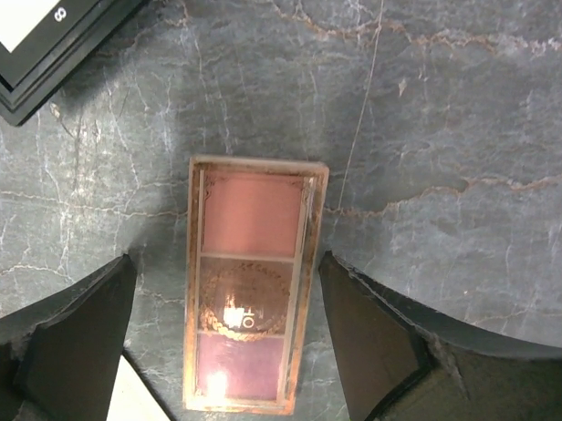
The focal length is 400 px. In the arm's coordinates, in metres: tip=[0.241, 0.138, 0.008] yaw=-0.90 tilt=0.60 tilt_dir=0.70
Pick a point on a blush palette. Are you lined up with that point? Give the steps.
Blush palette: at (254, 284)
Spot straight below the gripper: (226, 262)
Error right in the image ≈ 0.010 m
Error up in the image ≈ -0.009 m
Image right, in the arm's axes = (cos(yaw), sin(yaw)) = (cos(-0.90), sin(-0.90)) = (0.622, -0.783)
Image up, in the arm's axes = (-sin(yaw), cos(yaw)) = (0.783, 0.622)
Move = error right * image right + error up * image up = 0.010 * (0.622, -0.783) + (-0.009) * (0.783, 0.622) = (-0.001, -0.013) m
Goal = tip + move = (0.241, 0.138) + (-0.001, -0.013) = (0.240, 0.125) m
Length of the move = sqrt((-0.001)^2 + (-0.013)^2) = 0.013 m
Lined up (within 0.02 m)? 0.013 < 0.02, so yes
